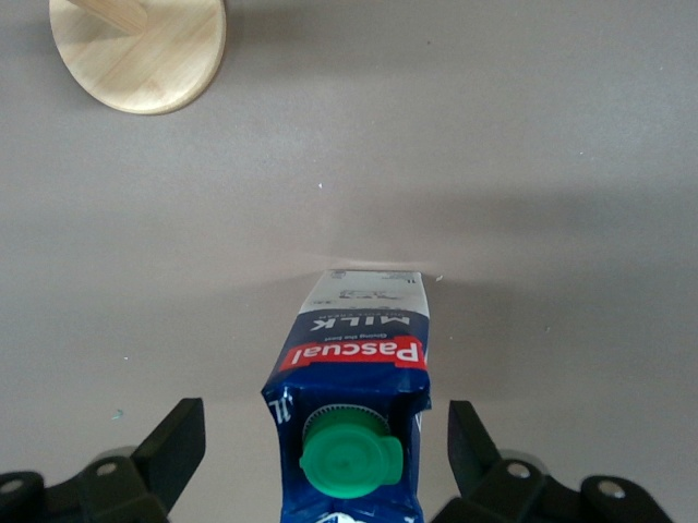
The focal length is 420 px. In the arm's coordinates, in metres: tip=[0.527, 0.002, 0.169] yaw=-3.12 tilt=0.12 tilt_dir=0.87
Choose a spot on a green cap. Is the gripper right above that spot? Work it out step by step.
Green cap: pixel (350, 458)
Where the gripper would land: (325, 425)
Gap right in the picture: about 0.012 m
Gap up in the picture: about 0.001 m
Picture right, in the arm's axes = (cos(yaw), sin(yaw)) = (cos(-3.12), sin(-3.12)) = (-1.000, -0.022)
Picture up, in the arm's axes = (-sin(yaw), cos(yaw)) = (0.022, -1.000)
Move = gap right * picture right + gap up * picture up = 0.012 * (-1.000, -0.022) + 0.001 * (0.022, -1.000) = (-0.012, -0.001) m
New position = tip + move = (0.527, 0.002) + (-0.012, -0.001) = (0.515, 0.001) m
Distance to move = sqrt((-0.012)^2 + (-0.001)^2) = 0.012 m
Lined up (within 0.02 m)? 0.012 < 0.02, so yes
